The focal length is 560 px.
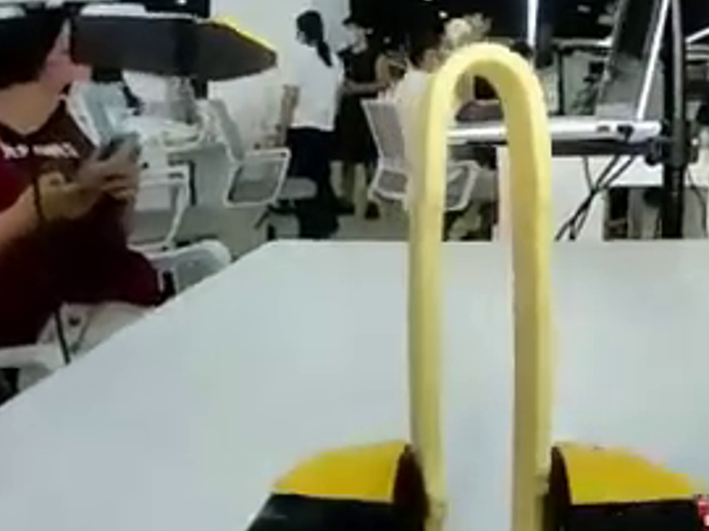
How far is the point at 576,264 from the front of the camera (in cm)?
45.7

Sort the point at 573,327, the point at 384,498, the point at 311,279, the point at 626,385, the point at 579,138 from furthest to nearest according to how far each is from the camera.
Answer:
the point at 579,138 → the point at 311,279 → the point at 573,327 → the point at 626,385 → the point at 384,498

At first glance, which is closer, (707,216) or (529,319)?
(529,319)

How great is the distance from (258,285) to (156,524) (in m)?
0.293

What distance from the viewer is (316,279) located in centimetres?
46.1

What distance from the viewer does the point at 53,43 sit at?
26.0 centimetres

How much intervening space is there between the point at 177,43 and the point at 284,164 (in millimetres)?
2634

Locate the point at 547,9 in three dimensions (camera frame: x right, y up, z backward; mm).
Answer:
(1768, 2439, -4621)

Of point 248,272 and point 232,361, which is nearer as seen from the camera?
point 232,361

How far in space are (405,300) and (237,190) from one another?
254.3cm

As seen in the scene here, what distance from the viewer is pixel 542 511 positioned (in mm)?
98

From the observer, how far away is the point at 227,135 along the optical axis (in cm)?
285.9

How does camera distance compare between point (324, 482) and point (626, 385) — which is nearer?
point (324, 482)

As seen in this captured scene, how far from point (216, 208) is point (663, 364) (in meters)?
2.647

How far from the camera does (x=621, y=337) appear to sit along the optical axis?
0.296 meters

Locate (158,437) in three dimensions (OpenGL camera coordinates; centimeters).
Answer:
(-8.9, -7.7, -22.8)

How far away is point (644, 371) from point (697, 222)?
1.897 meters

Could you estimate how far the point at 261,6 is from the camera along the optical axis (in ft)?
14.557

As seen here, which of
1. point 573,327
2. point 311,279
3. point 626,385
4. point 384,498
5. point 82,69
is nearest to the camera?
point 384,498

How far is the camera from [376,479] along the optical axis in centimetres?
9.5

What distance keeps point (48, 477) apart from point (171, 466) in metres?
0.056

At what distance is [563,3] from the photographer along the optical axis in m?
4.566

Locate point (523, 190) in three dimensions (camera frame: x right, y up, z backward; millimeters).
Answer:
(29, 13, -92)
